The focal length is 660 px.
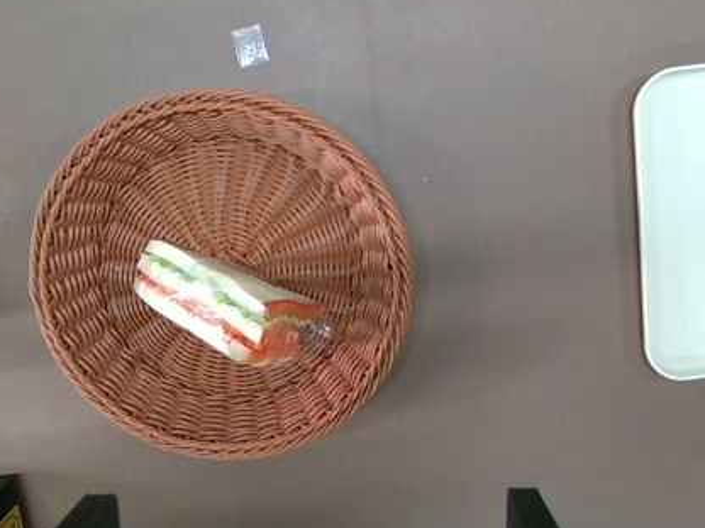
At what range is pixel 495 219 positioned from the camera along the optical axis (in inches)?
21.71

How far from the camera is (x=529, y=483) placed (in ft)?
1.96

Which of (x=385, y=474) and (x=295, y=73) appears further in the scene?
(x=385, y=474)

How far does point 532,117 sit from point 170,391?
15.02 inches

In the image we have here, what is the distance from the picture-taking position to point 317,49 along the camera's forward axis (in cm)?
52.8

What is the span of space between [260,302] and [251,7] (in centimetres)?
24.3

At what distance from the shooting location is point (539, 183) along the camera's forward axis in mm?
545

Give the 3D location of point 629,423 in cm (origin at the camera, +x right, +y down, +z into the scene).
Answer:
(24.8, 14.3, 58.5)

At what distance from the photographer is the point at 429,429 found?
589 mm

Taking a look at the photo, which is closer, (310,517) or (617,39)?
(617,39)

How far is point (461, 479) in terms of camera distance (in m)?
0.60

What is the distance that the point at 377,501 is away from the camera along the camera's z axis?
23.77 inches

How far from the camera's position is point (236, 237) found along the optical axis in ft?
1.77

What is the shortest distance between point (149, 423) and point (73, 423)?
10.4cm

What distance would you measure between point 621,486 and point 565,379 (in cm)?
11.8

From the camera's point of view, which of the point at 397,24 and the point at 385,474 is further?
the point at 385,474

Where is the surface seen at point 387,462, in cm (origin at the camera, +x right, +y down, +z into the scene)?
(3.1, 18.0, 59.6)
